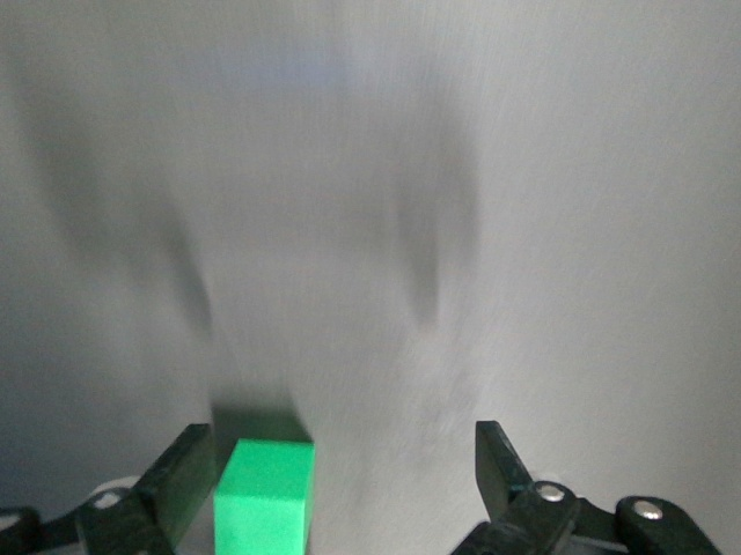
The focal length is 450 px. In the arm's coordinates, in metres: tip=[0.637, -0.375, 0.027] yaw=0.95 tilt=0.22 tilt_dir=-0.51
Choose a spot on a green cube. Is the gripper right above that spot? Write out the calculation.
Green cube: at (263, 498)
Spot straight below the gripper: (348, 403)
Gap right in the image ≈ -0.031 m
Gap up in the image ≈ -0.017 m
Image right, in the arm's axes = (cos(yaw), sin(yaw)) = (cos(0.95), sin(0.95)) = (0.582, 0.813)
Image up, in the arm's axes = (-sin(yaw), cos(yaw)) = (-0.813, 0.582)
Move = gap right × image right + gap up × image up = -0.031 × (0.582, 0.813) + (-0.017) × (-0.813, 0.582) = (-0.004, -0.035) m
Target = tip + move = (0.637, -0.375) + (-0.004, -0.035) = (0.633, -0.410) m
Length of the move = √((-0.004)² + (-0.035)²) = 0.035 m
Lined up (within 0.02 m)? 0.035 ≥ 0.02, so no
